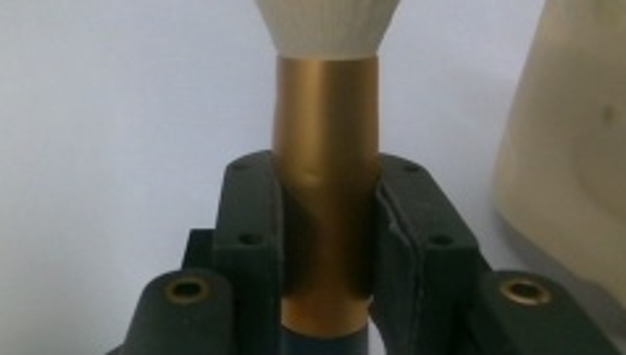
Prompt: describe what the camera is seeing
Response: A dark gripper is holding a brush with pale bristles and a gold-coloured metallic section, with a blurry off-white object off to the right.

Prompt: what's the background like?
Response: A plain, whitish surface

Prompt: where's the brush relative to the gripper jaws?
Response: It's between the two jaws.

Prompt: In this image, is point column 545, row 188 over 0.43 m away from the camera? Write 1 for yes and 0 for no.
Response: 0

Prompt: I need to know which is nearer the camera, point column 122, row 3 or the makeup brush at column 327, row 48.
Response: makeup brush at column 327, row 48

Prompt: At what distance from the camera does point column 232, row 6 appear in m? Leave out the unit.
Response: 0.289

